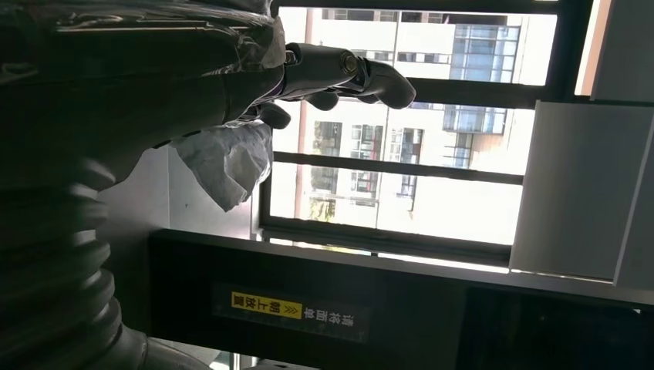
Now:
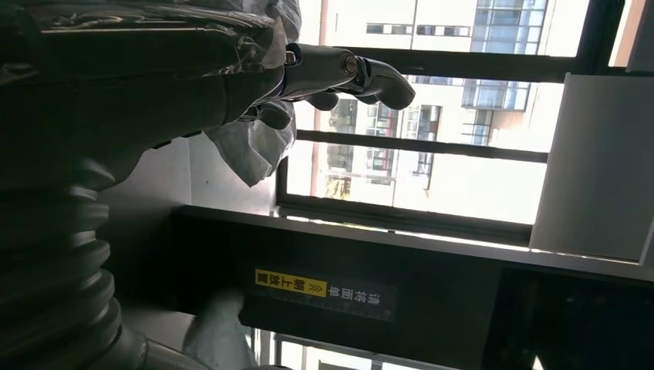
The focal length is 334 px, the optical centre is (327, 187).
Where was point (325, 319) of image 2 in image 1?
[300, 342]
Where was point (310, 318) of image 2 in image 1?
[286, 341]
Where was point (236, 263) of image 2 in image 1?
[212, 286]
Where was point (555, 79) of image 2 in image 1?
[527, 105]
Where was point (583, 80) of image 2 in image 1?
[553, 107]
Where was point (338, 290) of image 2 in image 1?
[313, 312]
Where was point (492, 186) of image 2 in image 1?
[473, 207]
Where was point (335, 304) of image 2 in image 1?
[310, 326]
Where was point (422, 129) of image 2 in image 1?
[405, 152]
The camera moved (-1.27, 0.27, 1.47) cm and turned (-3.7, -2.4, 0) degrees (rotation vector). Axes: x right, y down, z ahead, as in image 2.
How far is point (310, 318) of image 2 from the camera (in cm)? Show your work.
Match in image 1: (286, 341)
Lens distortion: small
With the camera's turn undone = (286, 341) rotated by (3.7, 2.4, 0) degrees = (301, 315)
Shift in x = 301 - 310 = -9 px, too small to triangulate
Depth by eye ≈ 42.3 cm
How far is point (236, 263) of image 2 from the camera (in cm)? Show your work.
Match in image 1: (212, 286)
Lens distortion: small
With the camera's turn undone = (212, 286) rotated by (3.7, 2.4, 0) degrees = (229, 262)
Shift in x = 229 - 236 = -7 px, too small to triangulate
Depth by eye ≈ 43.2 cm
